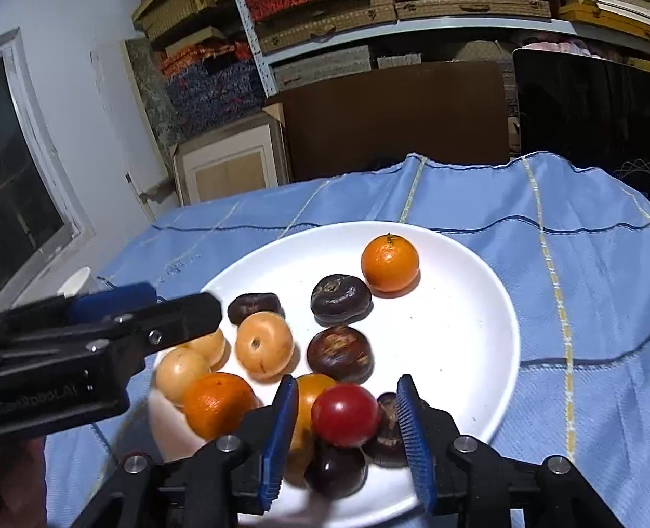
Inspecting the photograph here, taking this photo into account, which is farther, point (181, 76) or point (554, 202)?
point (181, 76)

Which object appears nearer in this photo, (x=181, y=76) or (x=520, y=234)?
(x=520, y=234)

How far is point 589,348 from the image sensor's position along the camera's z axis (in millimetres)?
154

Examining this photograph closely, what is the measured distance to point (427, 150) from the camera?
41.44 inches

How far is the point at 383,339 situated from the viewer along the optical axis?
0.215 meters

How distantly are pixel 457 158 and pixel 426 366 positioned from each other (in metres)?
1.031

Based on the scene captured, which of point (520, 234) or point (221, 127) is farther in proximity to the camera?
point (221, 127)

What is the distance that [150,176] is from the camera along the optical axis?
1.382 m

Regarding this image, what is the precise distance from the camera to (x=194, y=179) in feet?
4.629

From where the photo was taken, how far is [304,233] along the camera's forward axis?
0.305 m

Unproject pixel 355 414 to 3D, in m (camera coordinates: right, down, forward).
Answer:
(0.012, 0.062, 0.123)

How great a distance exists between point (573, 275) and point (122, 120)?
66.04 inches

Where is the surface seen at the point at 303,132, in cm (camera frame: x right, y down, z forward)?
(-8.8, -51.5, 117.6)

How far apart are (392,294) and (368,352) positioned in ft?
0.227

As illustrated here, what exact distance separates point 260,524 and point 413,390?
0.094m

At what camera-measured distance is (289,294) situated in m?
0.281

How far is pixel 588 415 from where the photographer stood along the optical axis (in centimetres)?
12.1
